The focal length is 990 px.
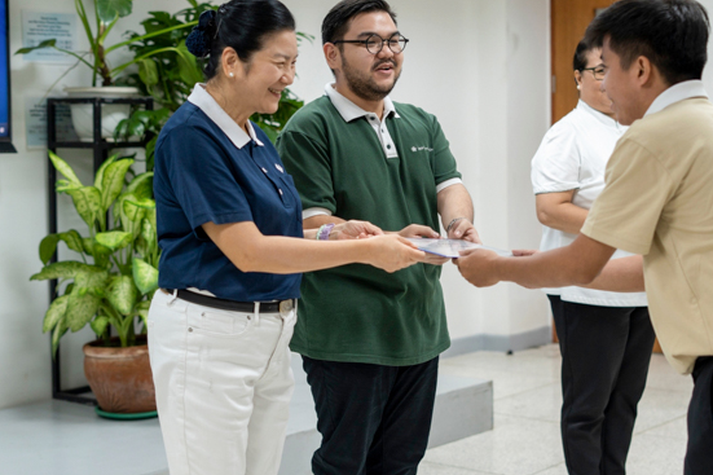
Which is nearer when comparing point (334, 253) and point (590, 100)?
point (334, 253)

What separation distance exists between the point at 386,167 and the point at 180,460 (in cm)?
86

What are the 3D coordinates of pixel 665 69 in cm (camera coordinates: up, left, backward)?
(31, -56, -177)

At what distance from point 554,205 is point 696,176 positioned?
1268 millimetres

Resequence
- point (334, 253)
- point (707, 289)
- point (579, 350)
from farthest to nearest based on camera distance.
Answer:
point (579, 350) > point (334, 253) > point (707, 289)

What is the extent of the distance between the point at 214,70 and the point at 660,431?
10.1 feet

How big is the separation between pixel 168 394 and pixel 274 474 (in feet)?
1.14

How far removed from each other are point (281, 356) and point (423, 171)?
2.14 ft

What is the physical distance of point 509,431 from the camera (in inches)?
177

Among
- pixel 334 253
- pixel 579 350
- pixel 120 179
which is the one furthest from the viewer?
pixel 120 179

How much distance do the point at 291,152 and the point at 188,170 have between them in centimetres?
47

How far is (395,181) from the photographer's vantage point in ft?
8.06

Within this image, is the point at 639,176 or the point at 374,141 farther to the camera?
the point at 374,141

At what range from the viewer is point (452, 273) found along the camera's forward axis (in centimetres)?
609

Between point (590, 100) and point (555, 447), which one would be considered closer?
point (590, 100)

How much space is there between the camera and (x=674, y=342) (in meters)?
1.74

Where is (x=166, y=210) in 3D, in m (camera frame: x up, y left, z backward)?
(0.06, 0.39, -2.04)

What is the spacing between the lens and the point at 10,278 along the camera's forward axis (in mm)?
4065

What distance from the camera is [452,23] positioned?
19.9 feet

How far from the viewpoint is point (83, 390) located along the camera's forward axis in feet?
13.9

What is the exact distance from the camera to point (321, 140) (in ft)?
7.82

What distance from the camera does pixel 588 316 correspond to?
2960mm

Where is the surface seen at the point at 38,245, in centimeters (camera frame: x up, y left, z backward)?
(-3, 132, -416)
